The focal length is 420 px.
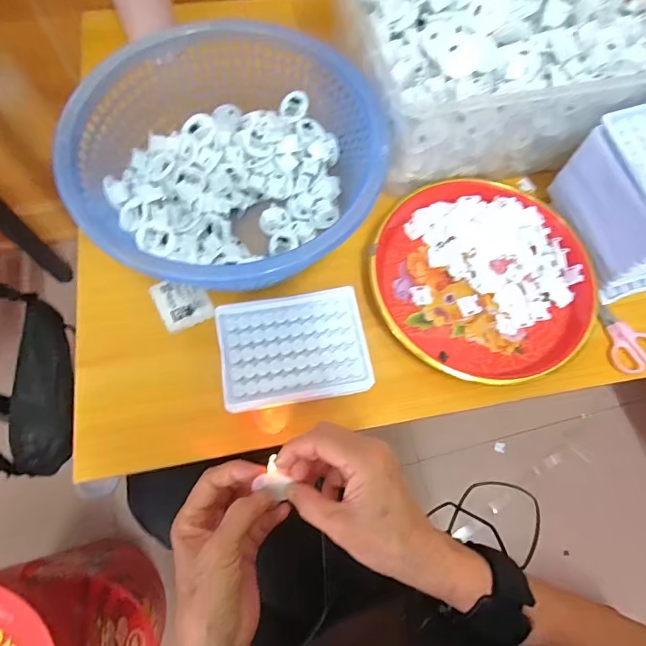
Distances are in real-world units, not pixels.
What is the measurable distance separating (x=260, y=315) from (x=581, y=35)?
37.4 cm

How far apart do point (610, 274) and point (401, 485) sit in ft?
1.026

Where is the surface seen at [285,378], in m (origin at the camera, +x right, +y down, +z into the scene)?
(-0.033, 0.048, 0.369)

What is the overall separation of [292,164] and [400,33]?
152 millimetres

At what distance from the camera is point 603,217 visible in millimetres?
406

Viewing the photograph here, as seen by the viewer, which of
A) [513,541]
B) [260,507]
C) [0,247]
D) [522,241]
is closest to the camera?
[260,507]

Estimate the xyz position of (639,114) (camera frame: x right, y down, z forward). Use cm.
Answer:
(28.7, -18.9, 38.2)

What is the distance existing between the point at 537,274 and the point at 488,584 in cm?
29.9

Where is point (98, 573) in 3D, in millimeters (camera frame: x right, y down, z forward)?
(-319, 355, 597)

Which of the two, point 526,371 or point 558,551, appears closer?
point 526,371

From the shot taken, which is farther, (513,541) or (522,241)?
(513,541)

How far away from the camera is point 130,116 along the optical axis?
41.8cm

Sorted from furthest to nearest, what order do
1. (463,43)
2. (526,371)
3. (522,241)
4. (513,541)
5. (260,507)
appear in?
(513,541) → (522,241) → (526,371) → (463,43) → (260,507)

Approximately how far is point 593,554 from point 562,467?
0.162 m

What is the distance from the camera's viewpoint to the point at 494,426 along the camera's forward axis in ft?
2.846

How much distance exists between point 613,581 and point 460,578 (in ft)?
2.583

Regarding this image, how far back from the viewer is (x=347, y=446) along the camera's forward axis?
282mm

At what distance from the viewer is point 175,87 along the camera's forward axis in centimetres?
43.9

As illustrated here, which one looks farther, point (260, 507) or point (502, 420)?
point (502, 420)

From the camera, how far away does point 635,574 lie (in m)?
0.819

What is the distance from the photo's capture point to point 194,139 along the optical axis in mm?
412

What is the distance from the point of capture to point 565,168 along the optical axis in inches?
17.15

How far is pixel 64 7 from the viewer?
0.574 metres
